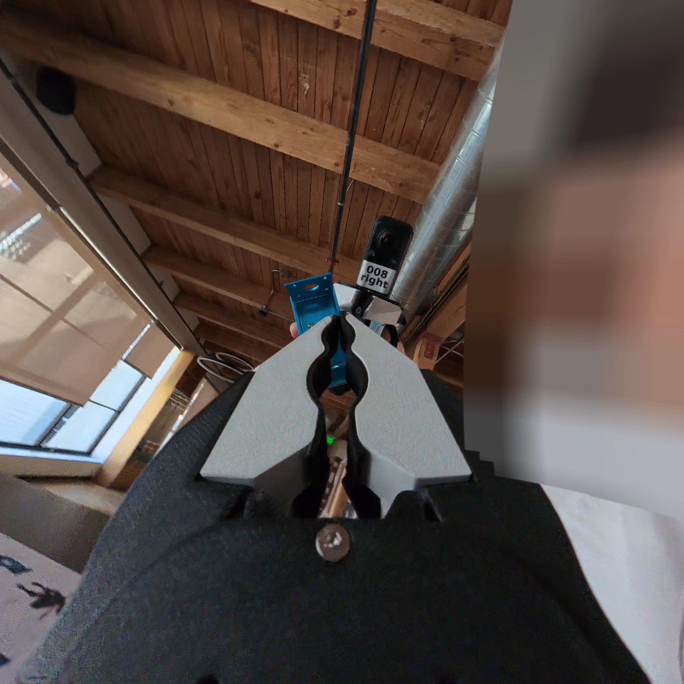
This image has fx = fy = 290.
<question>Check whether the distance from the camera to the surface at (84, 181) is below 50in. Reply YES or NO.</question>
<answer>NO</answer>
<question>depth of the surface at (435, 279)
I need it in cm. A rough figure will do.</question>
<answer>212cm</answer>
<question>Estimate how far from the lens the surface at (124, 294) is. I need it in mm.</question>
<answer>4267mm</answer>
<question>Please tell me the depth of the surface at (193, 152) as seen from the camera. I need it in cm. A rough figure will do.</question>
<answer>268cm</answer>
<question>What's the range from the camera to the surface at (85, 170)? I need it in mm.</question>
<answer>3066mm</answer>
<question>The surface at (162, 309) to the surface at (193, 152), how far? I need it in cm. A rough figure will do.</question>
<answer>301cm</answer>
